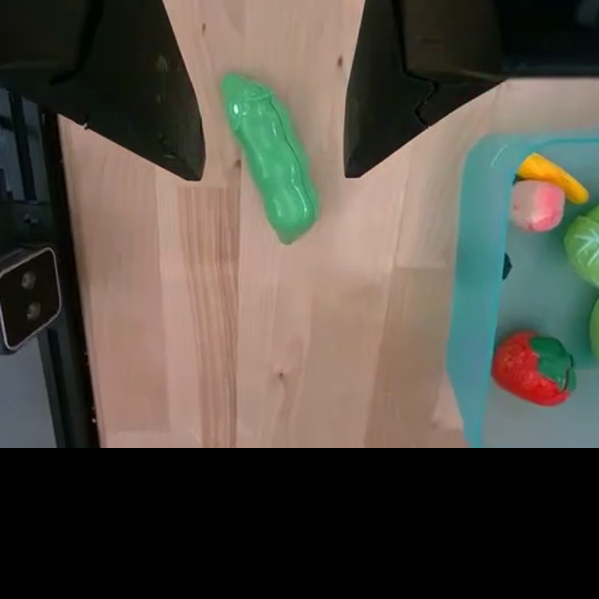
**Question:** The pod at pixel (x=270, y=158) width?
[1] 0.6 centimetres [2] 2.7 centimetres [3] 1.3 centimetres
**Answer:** [2]

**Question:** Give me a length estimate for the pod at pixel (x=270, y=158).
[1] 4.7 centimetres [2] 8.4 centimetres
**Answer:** [2]

